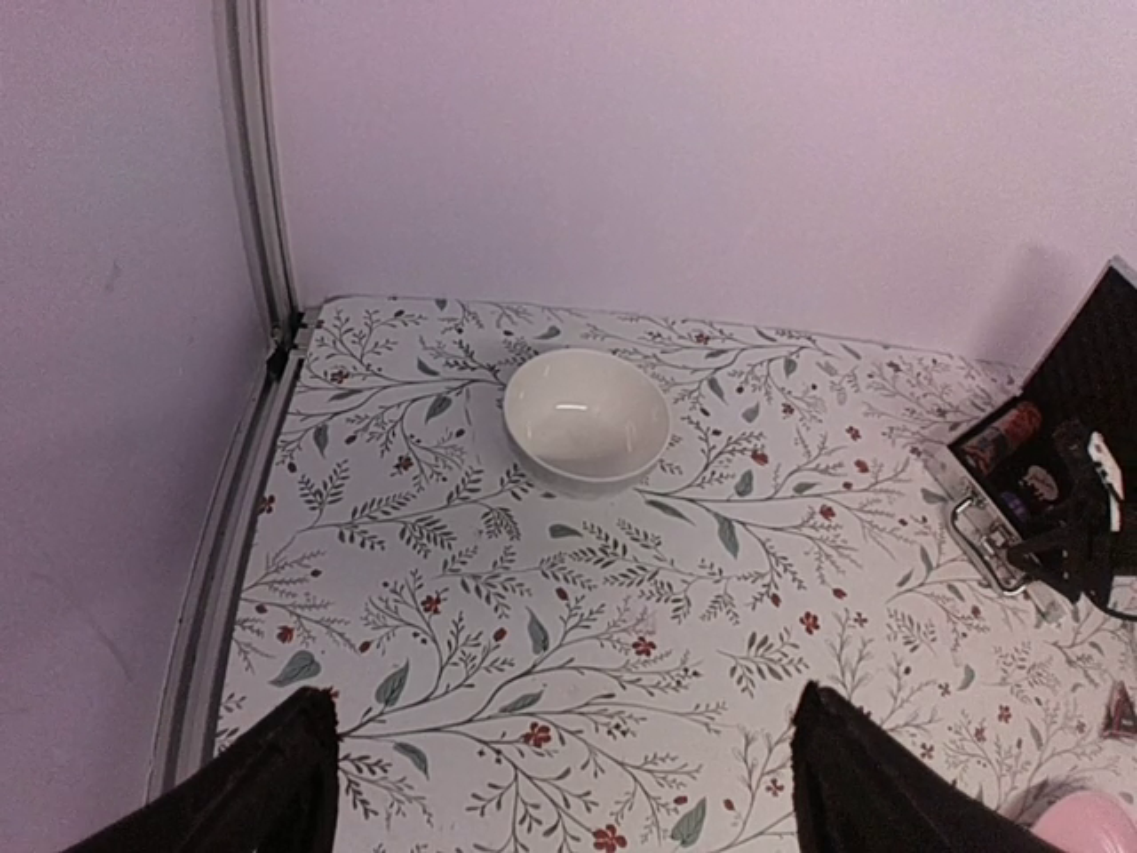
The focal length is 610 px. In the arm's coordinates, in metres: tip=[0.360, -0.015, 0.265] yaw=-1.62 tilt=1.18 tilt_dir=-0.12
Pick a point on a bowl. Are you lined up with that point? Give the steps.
Bowl: at (587, 416)
Going straight down, the gripper lands at: (493, 820)
Error right in the picture ≈ 0.054 m
Error up in the picture ≈ 0.280 m
Picture right, in the arm's axes = (cos(yaw), sin(yaw)) = (cos(-1.62), sin(-1.62)) = (-0.049, -0.999)
Picture up, in the arm's axes = (-sin(yaw), cos(yaw)) = (0.999, -0.049)
Move = error right · picture right + error up · picture up = 0.054 · (-0.049, -0.999) + 0.280 · (0.999, -0.049) = (0.277, -0.068) m
Target = tip + move = (0.360, -0.015) + (0.277, -0.068) = (0.637, -0.083) m
Length of the move = √(0.277² + (-0.068)²) = 0.285 m
Lined up (within 0.02 m)? 0.285 ≥ 0.02, so no
